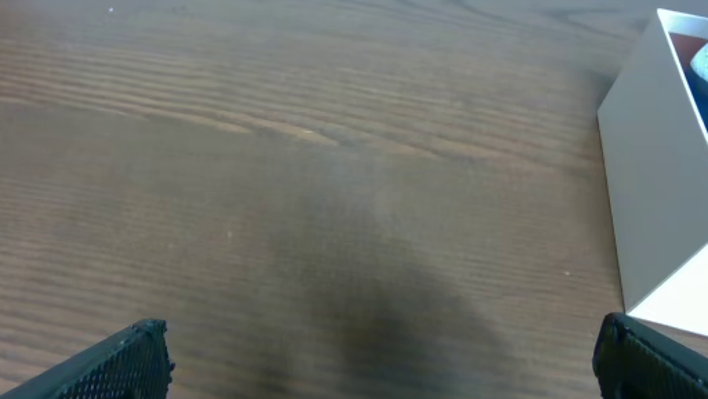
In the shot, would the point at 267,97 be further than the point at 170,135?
Yes

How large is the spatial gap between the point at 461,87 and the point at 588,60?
5.81 inches

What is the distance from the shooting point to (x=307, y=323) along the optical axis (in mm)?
232

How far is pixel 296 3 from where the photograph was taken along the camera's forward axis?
443 millimetres

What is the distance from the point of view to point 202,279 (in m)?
0.244

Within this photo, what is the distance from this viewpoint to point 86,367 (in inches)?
2.88

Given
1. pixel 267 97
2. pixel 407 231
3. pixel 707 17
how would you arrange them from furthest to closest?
pixel 707 17 → pixel 267 97 → pixel 407 231

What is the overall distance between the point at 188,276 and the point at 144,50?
0.227 meters

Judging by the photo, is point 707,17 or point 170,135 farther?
point 707,17

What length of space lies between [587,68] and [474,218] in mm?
233

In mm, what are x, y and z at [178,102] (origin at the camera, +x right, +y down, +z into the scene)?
(-130, -72, 335)

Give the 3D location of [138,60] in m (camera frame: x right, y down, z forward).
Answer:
(-0.174, -0.113, 0.366)

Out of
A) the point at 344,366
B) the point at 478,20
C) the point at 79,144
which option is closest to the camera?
the point at 344,366

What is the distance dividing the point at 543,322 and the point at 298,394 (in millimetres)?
132

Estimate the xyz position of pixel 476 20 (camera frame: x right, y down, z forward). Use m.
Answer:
(0.127, -0.185, 0.449)

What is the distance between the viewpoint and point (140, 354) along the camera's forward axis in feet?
0.286

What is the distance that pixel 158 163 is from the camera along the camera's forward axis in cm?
29.5

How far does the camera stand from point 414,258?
0.260 m

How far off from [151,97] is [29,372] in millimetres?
200

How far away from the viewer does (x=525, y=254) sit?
0.874 feet

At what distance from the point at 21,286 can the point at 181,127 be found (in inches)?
5.29

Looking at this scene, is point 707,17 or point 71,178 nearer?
point 71,178

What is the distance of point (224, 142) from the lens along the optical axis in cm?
31.1
